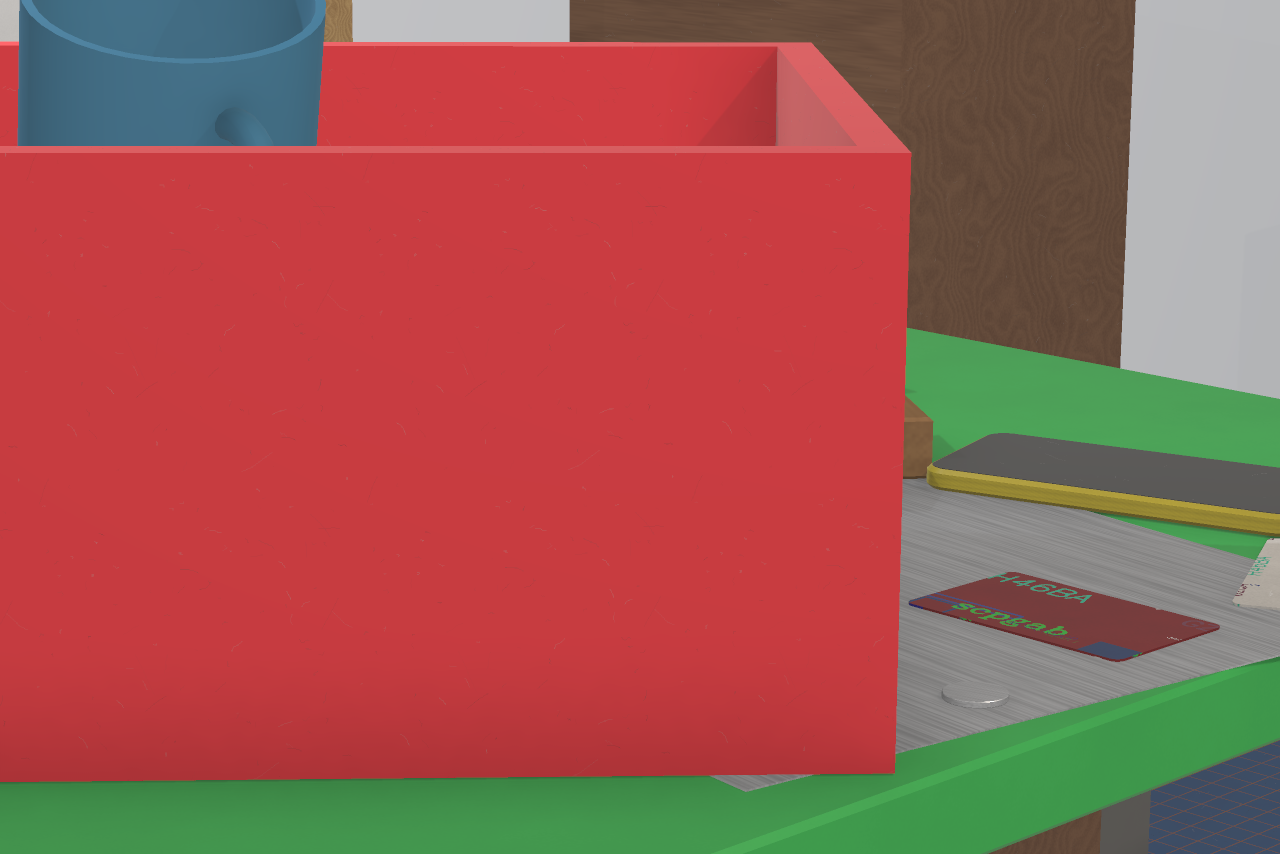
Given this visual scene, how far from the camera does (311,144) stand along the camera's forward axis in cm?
93.9

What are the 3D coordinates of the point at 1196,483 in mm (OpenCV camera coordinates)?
(201, 20, 1143)

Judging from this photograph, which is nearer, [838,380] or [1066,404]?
[838,380]

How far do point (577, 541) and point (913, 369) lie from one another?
0.551 metres

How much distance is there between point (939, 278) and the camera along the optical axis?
2557mm

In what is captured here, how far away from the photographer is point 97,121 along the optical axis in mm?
899

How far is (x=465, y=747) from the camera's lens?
33.56 inches

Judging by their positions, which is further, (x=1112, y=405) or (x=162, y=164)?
(x=1112, y=405)

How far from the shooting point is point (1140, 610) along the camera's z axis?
3.316ft

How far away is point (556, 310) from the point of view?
32.53 inches

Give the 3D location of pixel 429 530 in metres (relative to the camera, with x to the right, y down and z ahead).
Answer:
(-0.056, 0.027, 0.838)

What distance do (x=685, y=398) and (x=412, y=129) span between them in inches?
10.30

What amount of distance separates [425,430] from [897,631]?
0.138 metres

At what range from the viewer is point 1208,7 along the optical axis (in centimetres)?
444.0

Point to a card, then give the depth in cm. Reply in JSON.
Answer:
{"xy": [1065, 616], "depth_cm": 100.4}

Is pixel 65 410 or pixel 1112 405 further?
pixel 1112 405

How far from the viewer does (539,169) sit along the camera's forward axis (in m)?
0.818

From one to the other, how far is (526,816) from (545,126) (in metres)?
0.312
